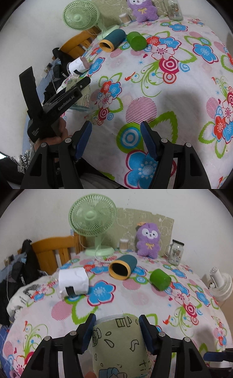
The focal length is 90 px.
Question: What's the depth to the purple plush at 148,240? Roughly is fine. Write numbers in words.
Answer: Four hundred forty-one millimetres

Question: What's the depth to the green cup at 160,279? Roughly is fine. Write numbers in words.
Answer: Two hundred thirty-one millimetres

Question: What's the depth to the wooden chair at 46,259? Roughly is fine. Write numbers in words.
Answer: Six hundred thirty-four millimetres

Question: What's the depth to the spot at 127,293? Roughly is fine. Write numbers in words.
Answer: Two hundred thirty-five millimetres

